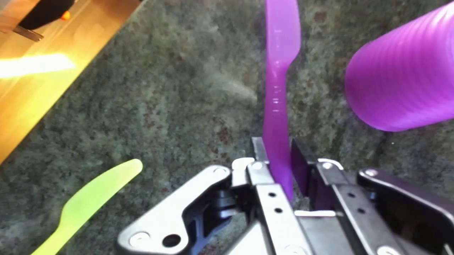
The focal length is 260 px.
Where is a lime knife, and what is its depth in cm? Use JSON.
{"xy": [100, 190], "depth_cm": 21.1}
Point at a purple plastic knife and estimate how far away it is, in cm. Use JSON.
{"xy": [278, 57], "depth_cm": 18.4}
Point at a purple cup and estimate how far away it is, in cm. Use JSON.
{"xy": [399, 74], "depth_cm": 14.9}
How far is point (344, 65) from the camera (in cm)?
21.1
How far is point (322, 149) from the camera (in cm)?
20.9
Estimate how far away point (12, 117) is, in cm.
118.1
